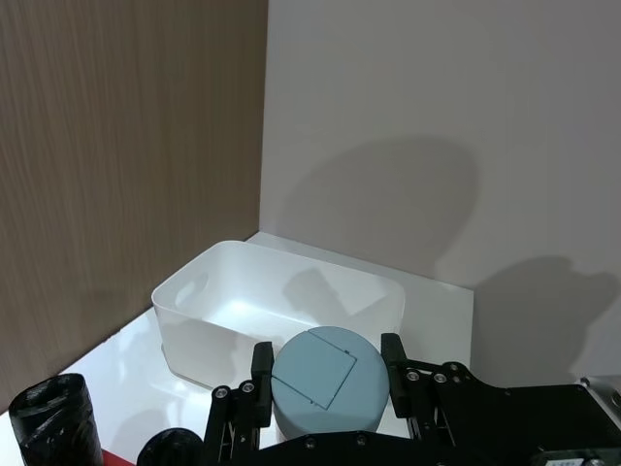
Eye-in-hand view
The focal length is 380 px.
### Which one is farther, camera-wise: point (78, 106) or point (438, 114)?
point (438, 114)

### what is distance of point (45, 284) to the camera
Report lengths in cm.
44.0

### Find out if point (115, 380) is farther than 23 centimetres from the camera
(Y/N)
Y

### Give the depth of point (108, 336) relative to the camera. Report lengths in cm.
55.1

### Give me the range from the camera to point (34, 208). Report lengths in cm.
40.8

